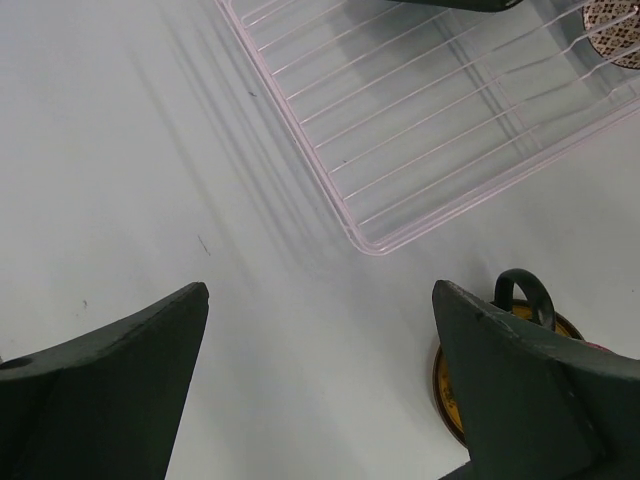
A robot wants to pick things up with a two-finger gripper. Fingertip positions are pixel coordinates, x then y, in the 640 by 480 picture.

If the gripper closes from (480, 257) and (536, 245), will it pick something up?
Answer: No

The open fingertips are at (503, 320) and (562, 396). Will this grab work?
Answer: No

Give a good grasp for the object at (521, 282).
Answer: [[509, 316], [535, 267]]

